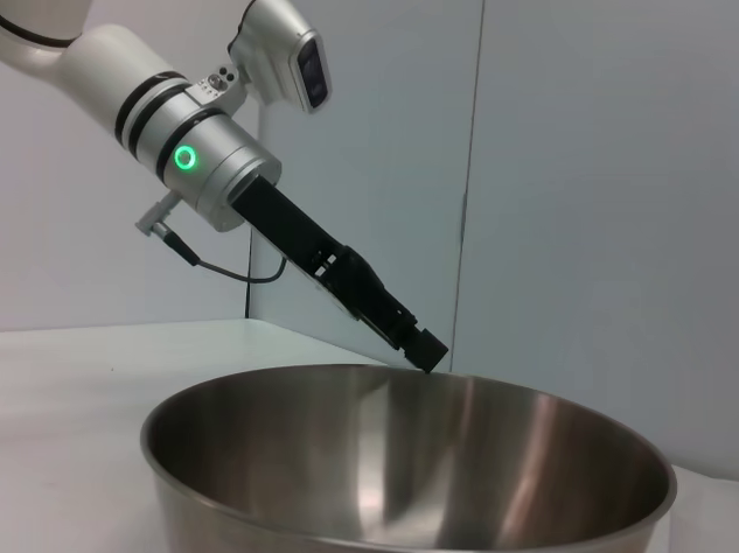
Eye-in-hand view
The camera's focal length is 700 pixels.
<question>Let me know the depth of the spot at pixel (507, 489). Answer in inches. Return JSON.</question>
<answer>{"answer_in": 14.5}</answer>
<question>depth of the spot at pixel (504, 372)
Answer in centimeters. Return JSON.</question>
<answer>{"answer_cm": 68.3}</answer>
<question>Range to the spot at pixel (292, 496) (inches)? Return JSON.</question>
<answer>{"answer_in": 14.6}</answer>
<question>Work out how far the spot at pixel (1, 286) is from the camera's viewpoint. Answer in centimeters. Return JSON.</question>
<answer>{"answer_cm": 80.2}</answer>
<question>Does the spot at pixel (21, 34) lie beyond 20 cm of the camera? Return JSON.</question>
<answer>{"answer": true}</answer>
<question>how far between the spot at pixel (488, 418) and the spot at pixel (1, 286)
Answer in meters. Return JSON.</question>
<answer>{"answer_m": 0.636}</answer>
